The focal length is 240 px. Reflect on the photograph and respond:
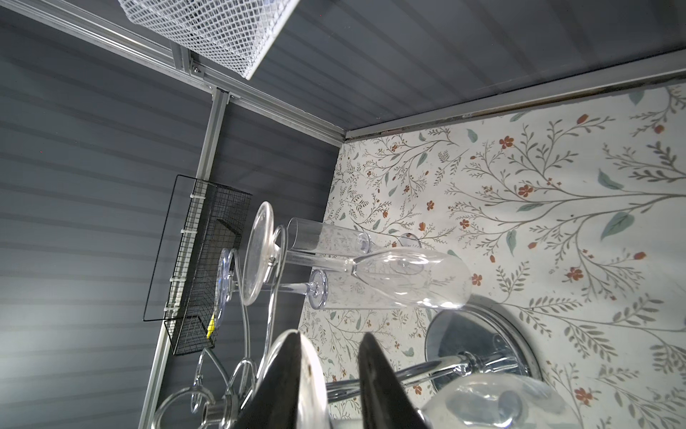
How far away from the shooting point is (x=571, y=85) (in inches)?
12.19

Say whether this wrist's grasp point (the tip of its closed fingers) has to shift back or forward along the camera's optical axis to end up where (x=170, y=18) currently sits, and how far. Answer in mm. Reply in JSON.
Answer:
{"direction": "forward", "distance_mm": 94}

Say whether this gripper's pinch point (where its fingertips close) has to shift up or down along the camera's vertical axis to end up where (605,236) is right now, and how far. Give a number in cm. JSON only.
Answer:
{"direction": "up", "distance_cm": 2.4}

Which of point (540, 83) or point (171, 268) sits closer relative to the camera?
point (540, 83)

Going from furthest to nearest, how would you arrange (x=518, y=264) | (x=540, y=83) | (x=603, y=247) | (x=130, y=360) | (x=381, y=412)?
(x=130, y=360) > (x=540, y=83) > (x=518, y=264) > (x=603, y=247) > (x=381, y=412)

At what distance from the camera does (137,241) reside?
1.994 ft

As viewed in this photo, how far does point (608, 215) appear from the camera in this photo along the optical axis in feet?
0.834

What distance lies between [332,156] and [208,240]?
463 mm

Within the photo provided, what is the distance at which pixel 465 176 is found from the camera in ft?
1.308

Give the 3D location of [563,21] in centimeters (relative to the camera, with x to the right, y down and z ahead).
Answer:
(24.7, -18.6, 25.3)

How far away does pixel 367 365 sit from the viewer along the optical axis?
0.078 meters

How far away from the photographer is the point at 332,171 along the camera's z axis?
84.9 centimetres

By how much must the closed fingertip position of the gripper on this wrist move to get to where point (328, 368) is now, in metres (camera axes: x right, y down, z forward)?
(-0.003, 0.330, 0.521)

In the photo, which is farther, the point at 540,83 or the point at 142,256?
the point at 142,256

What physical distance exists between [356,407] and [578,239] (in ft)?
1.598

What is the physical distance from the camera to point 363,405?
0.085 metres

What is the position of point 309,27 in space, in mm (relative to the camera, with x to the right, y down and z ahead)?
(-32, -258, 364)

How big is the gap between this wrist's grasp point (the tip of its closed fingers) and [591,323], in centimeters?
32.0

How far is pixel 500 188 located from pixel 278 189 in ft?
1.918

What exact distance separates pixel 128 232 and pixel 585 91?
35.00 inches

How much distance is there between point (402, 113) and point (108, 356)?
0.928 metres

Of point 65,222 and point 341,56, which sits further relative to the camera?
point 65,222

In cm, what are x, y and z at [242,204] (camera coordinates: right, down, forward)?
(-25.5, -1.4, 69.6)

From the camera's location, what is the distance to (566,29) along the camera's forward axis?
261 millimetres

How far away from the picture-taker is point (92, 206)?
0.558m

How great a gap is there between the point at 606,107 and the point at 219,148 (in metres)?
0.738

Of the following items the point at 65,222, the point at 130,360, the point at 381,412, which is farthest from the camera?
the point at 130,360
